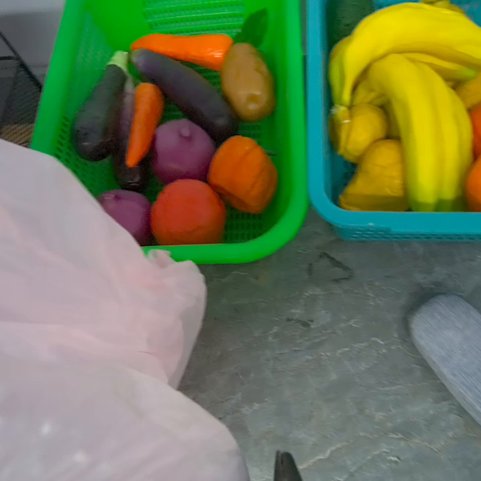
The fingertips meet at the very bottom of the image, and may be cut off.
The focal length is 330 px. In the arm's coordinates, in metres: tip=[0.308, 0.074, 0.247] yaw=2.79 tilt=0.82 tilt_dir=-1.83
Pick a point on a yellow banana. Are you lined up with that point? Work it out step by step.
Yellow banana: at (410, 27)
Going straight down, the gripper lands at: (277, 429)
Gap right in the picture ≈ 0.129 m
Gap up in the picture ≈ 0.316 m
Picture right, in the arm's axes = (cos(yaw), sin(yaw)) = (cos(2.79), sin(2.79)) = (-0.939, 0.344)
Picture up, in the arm's axes = (-sin(yaw), cos(yaw)) = (-0.344, -0.939)
Move = gap right × picture right + gap up × picture up = 0.129 × (-0.939, 0.344) + 0.316 × (-0.344, -0.939) = (-0.230, -0.252) m
Goal = tip + move = (0.308, 0.074) + (-0.230, -0.252) = (0.078, -0.178) m
Distance to move = √((-0.230)² + (-0.252)²) = 0.341 m
Lined up (within 0.02 m)? 0.341 ≥ 0.02, so no
